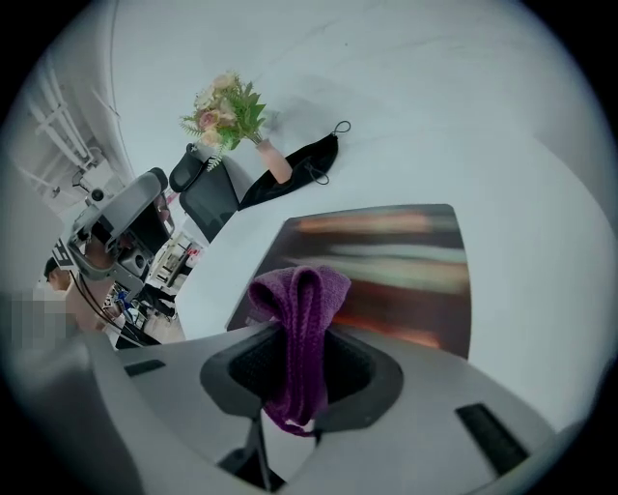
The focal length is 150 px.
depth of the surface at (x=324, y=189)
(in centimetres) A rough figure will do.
about 27cm
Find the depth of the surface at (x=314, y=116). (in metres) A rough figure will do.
about 0.33m
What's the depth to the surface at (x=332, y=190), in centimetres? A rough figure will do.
about 25cm
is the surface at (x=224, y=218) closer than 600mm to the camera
no
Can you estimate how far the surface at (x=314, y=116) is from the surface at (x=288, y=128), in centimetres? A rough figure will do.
about 10cm
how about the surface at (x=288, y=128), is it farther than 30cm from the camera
yes
